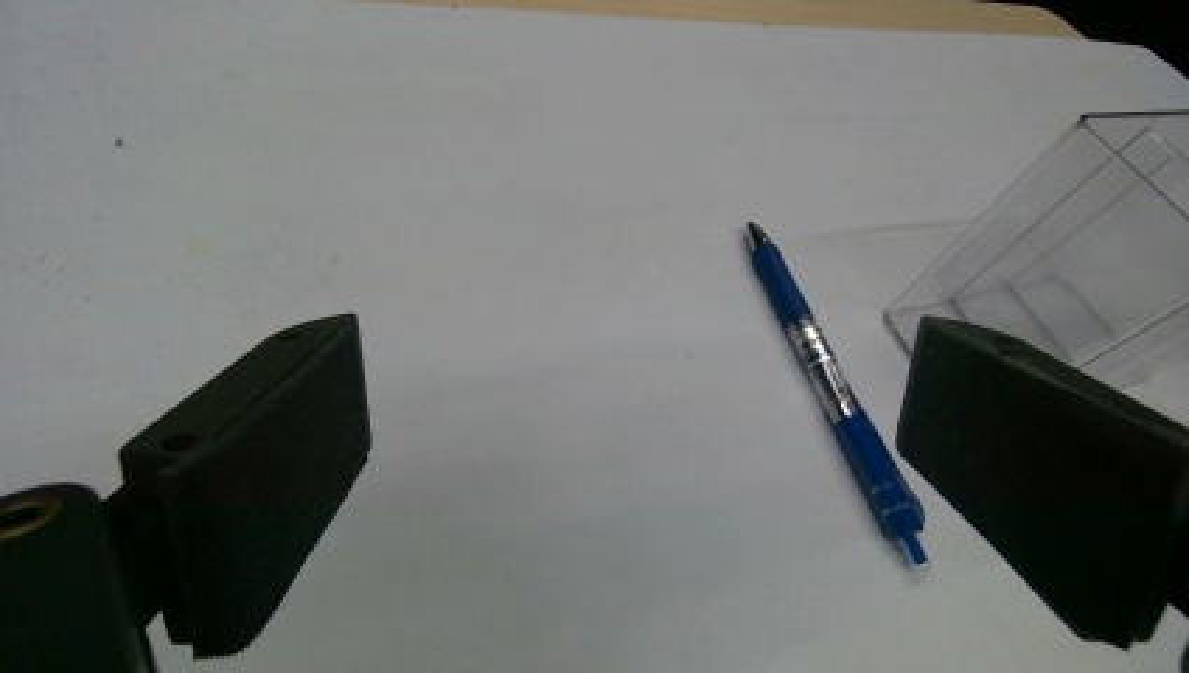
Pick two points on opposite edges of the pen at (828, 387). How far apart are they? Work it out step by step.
Real span: about 13.5 cm
Opposite edges: (749, 245), (925, 561)
Apparent span = sqrt((925 - 749)^2 + (561 - 245)^2) = 362 px
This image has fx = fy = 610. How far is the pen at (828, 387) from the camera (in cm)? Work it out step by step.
Distance = focal length * real span / apparent span = 610 * 13.5 / 362 = 22.7 cm
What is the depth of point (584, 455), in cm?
19.7
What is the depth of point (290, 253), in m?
0.215
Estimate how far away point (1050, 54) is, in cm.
46.6
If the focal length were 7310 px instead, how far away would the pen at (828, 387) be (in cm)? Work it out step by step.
Distance = focal length * real span / apparent span = 7310 * 13.5 / 362 = 272.6 cm
